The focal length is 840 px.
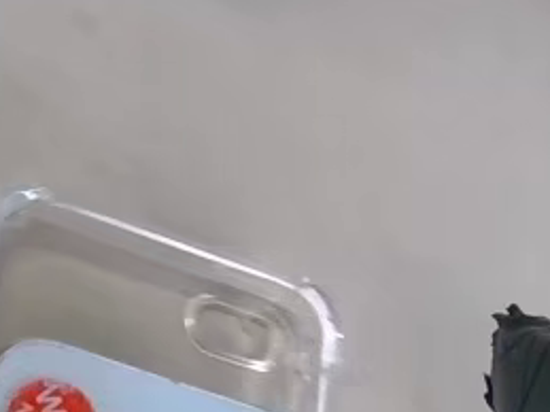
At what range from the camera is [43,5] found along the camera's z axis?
135 mm

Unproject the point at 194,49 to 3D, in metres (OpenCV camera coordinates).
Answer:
(-0.014, -0.027, 0.150)

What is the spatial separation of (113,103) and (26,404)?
58mm

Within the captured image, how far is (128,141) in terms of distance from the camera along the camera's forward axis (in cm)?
13.4

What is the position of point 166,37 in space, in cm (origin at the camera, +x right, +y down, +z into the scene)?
(-1.9, -2.9, 14.7)

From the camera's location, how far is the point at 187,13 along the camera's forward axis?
152 millimetres

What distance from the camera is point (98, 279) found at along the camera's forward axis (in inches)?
4.75

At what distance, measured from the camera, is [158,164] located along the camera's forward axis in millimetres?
135

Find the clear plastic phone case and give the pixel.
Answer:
[98, 253]

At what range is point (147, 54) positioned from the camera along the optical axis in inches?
5.63

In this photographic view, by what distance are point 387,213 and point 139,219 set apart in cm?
5.1

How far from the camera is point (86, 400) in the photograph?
0.10 m

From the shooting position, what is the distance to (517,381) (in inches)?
3.90

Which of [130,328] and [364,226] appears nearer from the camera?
[130,328]

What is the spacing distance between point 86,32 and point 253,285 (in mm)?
50
